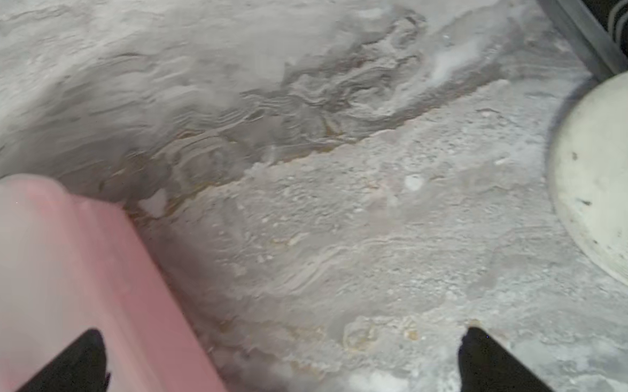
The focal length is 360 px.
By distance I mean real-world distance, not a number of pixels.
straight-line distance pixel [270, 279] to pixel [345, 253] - 0.050m
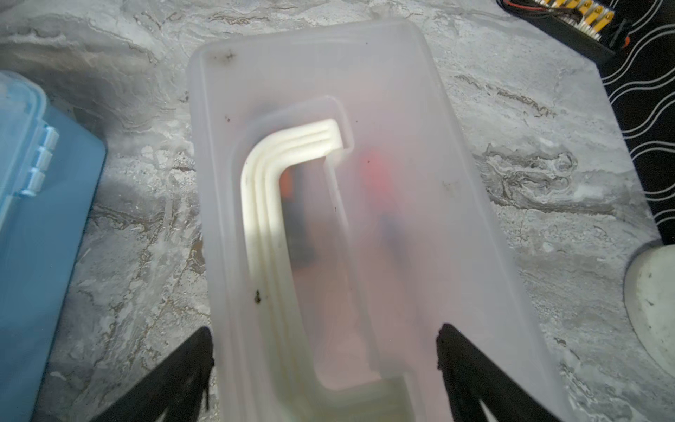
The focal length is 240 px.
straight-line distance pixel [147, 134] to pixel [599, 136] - 0.516m
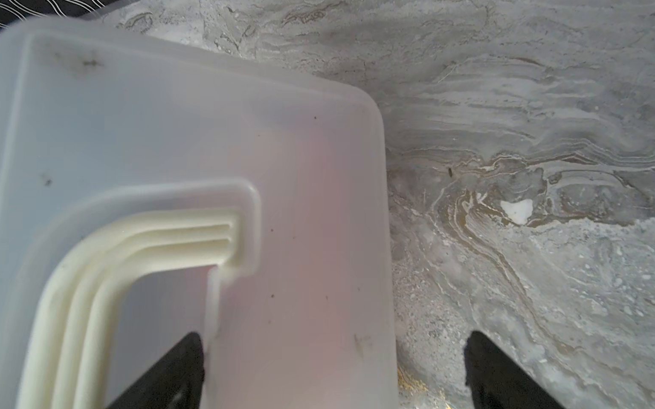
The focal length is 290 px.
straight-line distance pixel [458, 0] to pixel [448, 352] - 0.275m
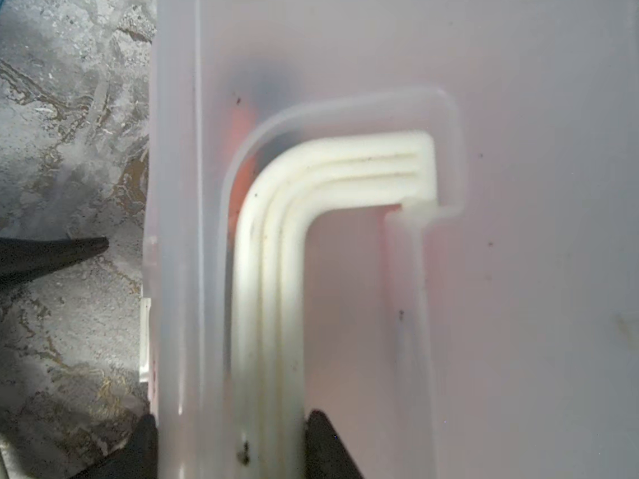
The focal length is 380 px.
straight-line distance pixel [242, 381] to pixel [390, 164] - 0.054m
